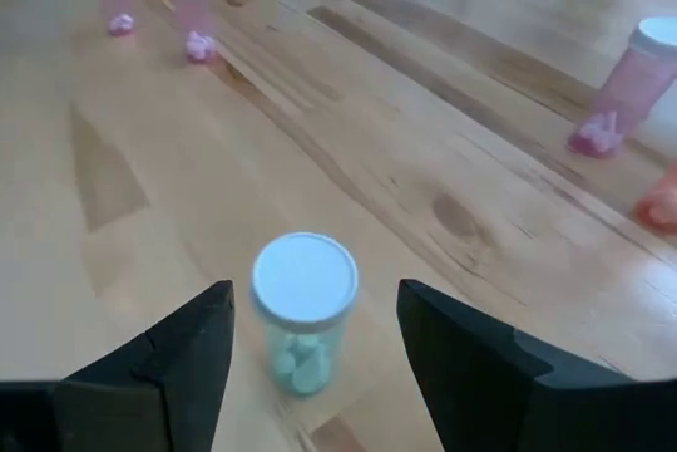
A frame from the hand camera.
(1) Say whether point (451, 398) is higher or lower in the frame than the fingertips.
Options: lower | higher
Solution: lower
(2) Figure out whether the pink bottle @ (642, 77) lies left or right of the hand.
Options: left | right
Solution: right
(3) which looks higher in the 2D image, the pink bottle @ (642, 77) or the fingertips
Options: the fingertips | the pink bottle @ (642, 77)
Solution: the pink bottle @ (642, 77)
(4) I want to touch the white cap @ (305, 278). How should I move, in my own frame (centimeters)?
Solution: left 0.5 centimetres, up 0.9 centimetres and back 0.7 centimetres
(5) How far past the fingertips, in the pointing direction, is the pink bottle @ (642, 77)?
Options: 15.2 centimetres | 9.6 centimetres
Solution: 9.6 centimetres
